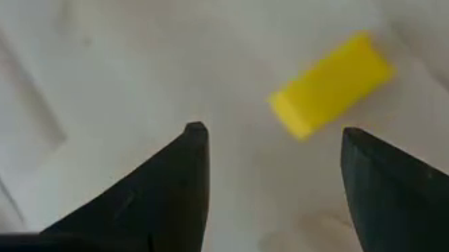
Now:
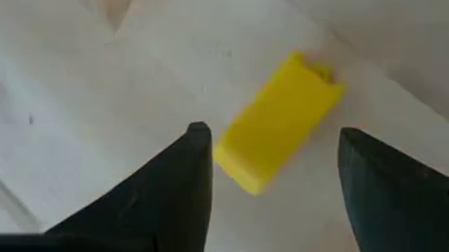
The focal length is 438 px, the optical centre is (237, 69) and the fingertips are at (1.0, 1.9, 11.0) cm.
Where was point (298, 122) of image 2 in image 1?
[350, 88]
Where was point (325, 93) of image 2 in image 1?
[378, 70]
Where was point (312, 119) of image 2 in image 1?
[363, 88]
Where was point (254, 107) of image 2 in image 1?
[313, 72]
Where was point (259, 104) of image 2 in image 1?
[317, 70]
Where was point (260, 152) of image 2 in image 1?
[313, 106]
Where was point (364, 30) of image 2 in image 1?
[418, 28]
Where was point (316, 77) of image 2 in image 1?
[373, 56]
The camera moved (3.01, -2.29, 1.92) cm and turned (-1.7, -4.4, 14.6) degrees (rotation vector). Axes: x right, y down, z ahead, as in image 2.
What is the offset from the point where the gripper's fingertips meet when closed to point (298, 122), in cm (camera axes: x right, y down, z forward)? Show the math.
Same point in image 1: (350, 88)
Lens distortion: small
Corrected for the turn = (350, 88) rotated by (1.7, 4.4, -14.6) degrees = (386, 41)
Parallax in x = 386 − 298 = 88 px
Pixels from centre = 386 − 237 = 149 px
Depth = (focal length × move right − pixels from centre × move ahead) / parallax = (438 × 3.01 − 149 × 1.92) / 88 = (1318.38 − 286.08) / 88 = 1032.3 / 88 = 11.7 cm
Right of the camera = (x − centre x) × depth / focal length = (298 − 237) × 11.7 / 438 = 1.6 cm
Down from the camera = (y − centre y) × depth / focal length = (122 − 69) × 11.7 / 438 = 1.4 cm
From the fingertips = (right, down, depth) − fingertips = (1.6, 1.4, 11.7) − (1.0, 1.9, 11.0) = (0.6, -0.5, 0.7) cm
Would closing now pinch that exact spot? maybe
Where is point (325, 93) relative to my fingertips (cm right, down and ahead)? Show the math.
Same point in image 1: (378, 70)
Lens distortion: small
Corrected for the turn = (378, 70) rotated by (1.7, 4.4, -14.6) degrees = (410, 16)
Parallax in x = 410 − 325 = 85 px
Pixels from centre = 410 − 237 = 173 px
Depth = (focal length × move right − pixels from centre × move ahead) / parallax = (438 × 3.01 − 173 × 1.92) / 85 = (1318.38 − 332.16) / 85 = 986.22 / 85 = 11.6 cm
Right of the camera = (x − centre x) × depth / focal length = (325 − 237) × 11.6 / 438 = 2.3 cm
Down from the camera = (y − centre y) × depth / focal length = (93 − 69) × 11.6 / 438 = 0.6 cm
From the fingertips = (right, down, depth) − fingertips = (2.3, 0.6, 11.6) − (1.0, 1.9, 11.0) = (1.3, -1.3, 0.6) cm
Would closing now pinch that exact spot? maybe
